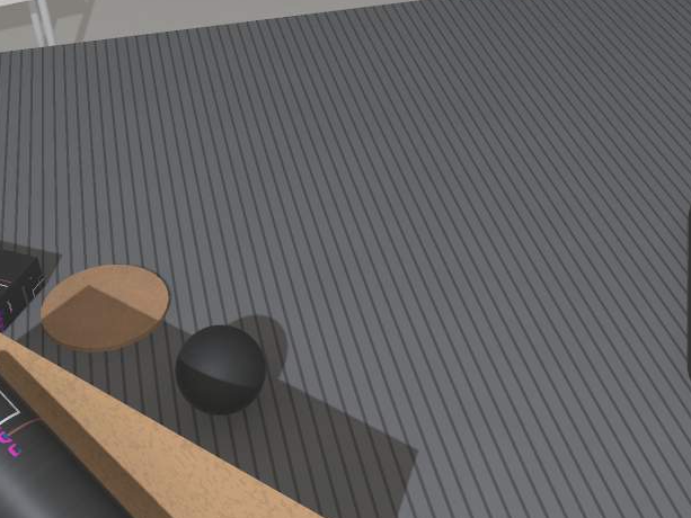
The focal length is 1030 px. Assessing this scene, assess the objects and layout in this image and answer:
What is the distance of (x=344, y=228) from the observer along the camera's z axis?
80.1cm

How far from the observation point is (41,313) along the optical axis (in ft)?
2.382

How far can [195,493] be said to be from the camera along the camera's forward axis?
493 mm

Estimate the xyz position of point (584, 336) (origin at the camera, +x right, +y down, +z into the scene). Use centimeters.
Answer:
(16.3, 5.3, 69.8)

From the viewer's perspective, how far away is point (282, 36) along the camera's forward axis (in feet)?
3.461

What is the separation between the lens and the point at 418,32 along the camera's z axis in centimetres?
105.4

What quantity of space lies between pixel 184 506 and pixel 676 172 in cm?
52.6

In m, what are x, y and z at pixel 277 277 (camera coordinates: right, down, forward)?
(-0.050, 0.014, 0.756)

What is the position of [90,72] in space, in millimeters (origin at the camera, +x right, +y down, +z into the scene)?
(-248, -182, 1006)

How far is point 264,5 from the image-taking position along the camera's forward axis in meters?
2.696

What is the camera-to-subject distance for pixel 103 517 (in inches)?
18.85

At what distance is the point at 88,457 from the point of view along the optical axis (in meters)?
0.548

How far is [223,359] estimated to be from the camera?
61.6 cm
